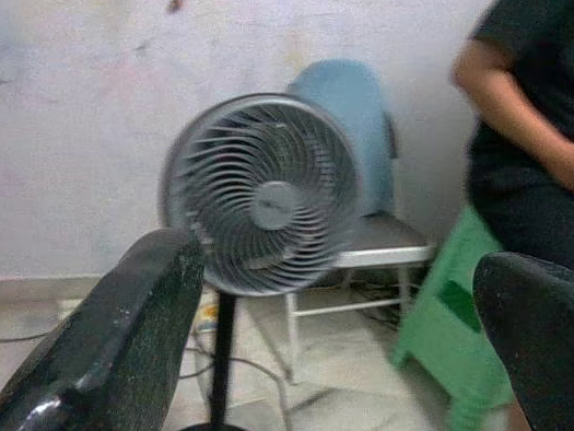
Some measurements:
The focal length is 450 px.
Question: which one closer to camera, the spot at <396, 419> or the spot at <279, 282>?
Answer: Closer: the spot at <279, 282>

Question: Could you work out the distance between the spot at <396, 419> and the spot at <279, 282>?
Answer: Straight line: 27.7 inches.

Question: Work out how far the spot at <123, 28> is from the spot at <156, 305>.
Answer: That's roughly 46.5 inches.

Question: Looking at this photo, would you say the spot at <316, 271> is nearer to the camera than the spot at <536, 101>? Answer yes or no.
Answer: yes

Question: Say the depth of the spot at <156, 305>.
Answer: Close to 2.8 inches.

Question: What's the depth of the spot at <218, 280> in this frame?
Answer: Somewhere near 21.6 inches.

